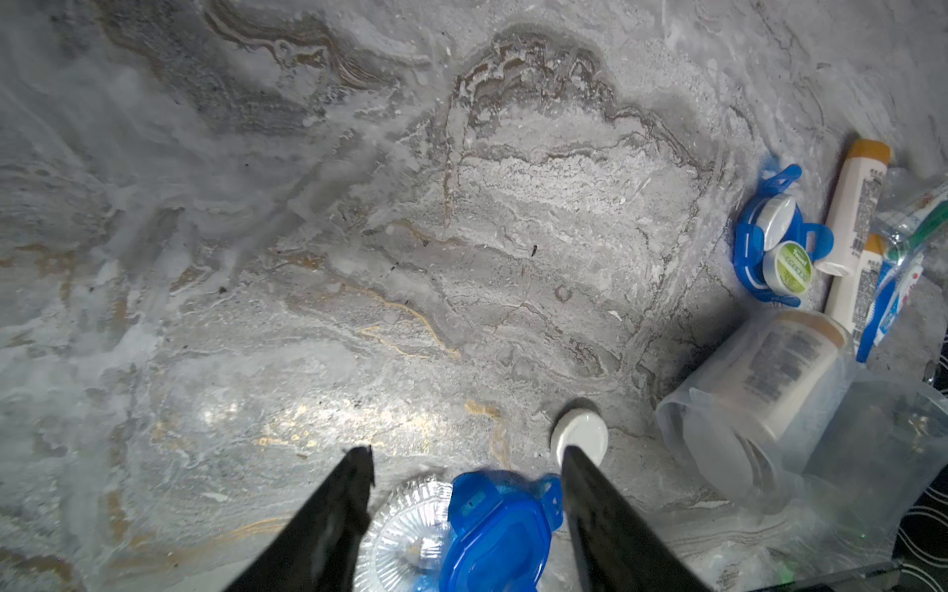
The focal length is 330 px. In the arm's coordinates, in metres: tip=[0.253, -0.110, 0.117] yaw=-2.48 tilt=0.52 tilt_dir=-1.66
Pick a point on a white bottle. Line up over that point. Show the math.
White bottle: at (831, 264)
Going straight down, the gripper lands at: (400, 355)
Error right in the image ≈ 0.407 m
Error up in the image ≈ 0.041 m
Image right, in the arm's axes = (cos(yaw), sin(yaw)) = (cos(-2.48), sin(-2.48)) = (-0.789, -0.614)
Image up, in the arm's axes = (-sin(yaw), cos(yaw)) = (0.614, -0.789)
Move = error right × image right + error up × image up = 0.407 × (-0.789, -0.614) + 0.041 × (0.614, -0.789) = (-0.296, -0.282) m
New position = tip + move = (0.253, -0.110) + (-0.296, -0.282) = (-0.043, -0.392) m
Distance to move = √((-0.296)² + (-0.282)²) = 0.409 m
Lined up before the move (within 0.02 m)? 0.409 ≥ 0.02, so no
